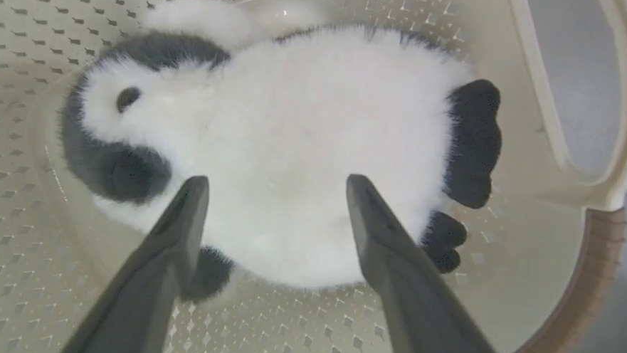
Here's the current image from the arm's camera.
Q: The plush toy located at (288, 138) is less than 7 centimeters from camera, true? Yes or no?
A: no
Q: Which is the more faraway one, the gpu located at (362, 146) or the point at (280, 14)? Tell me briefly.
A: I can't find the gpu in this picture.
